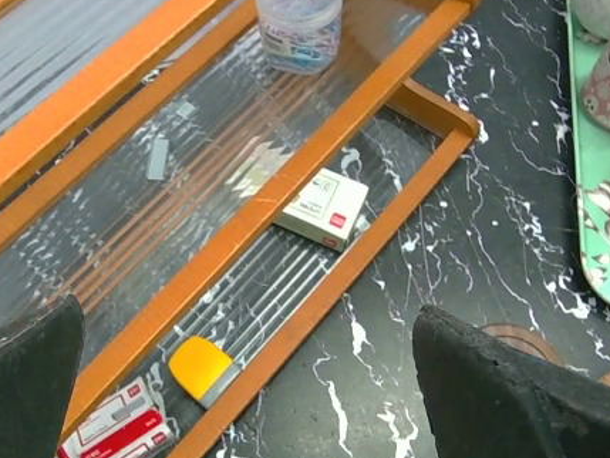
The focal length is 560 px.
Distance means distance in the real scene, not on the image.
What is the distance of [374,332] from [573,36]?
1.308 ft

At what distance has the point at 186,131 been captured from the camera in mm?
392

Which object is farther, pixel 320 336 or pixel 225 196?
pixel 320 336

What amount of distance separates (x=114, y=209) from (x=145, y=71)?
5.74 inches

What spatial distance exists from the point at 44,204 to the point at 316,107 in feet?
0.65

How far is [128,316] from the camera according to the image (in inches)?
13.06

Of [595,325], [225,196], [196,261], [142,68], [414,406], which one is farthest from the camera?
[595,325]

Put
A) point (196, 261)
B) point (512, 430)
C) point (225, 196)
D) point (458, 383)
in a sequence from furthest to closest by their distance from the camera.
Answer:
point (225, 196) > point (196, 261) > point (458, 383) > point (512, 430)

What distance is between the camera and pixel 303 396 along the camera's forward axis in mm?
459

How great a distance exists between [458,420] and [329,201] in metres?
0.39

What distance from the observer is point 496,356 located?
4.17 inches

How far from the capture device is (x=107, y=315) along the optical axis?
0.33 metres

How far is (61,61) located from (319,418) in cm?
32.9

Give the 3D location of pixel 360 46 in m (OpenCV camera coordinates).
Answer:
(0.041, -0.136, 0.426)

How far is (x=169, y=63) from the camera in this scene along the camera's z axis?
40.6 centimetres

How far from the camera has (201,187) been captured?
0.37m

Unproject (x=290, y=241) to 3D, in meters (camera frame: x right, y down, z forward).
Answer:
(-0.014, 0.011, 0.523)

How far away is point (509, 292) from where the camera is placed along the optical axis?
0.50 metres

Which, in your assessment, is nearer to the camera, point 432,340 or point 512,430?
point 512,430

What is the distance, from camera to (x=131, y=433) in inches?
15.99

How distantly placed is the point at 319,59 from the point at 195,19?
16.5 cm

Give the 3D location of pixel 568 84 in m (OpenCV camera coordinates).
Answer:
(0.271, -0.149, 0.607)

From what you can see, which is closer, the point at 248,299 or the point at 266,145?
the point at 266,145
